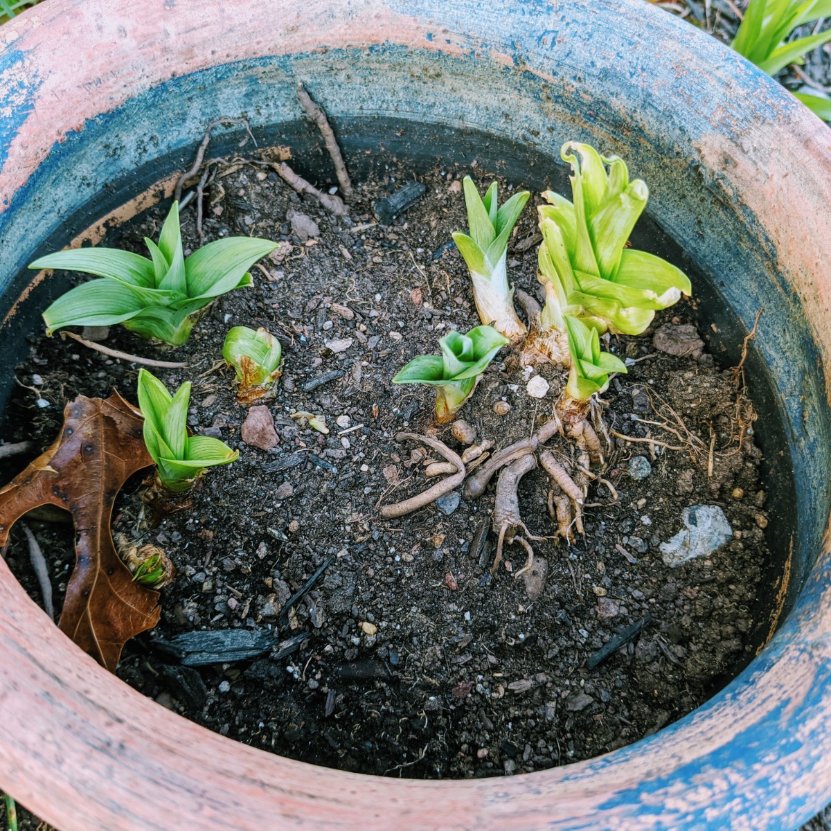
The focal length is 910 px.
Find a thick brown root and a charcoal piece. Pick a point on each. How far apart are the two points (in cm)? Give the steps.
Thick brown root: pixel (510, 504), depth ≈ 41.2 cm
Charcoal piece: pixel (217, 645), depth ≈ 38.6 cm
Gap across the image ≈ 13.8 cm
Depth gap = 41.2 − 38.6 = 2.6 cm
Distance = √(gap across the image² + depth gap²) = √(13.8² + 2.6²) = 14.0 cm
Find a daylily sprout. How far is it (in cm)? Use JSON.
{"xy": [152, 283], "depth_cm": 42.3}
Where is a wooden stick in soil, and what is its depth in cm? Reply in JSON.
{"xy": [122, 354], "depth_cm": 44.1}
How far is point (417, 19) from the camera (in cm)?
43.4
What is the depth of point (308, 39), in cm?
44.4
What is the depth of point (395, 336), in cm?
46.2
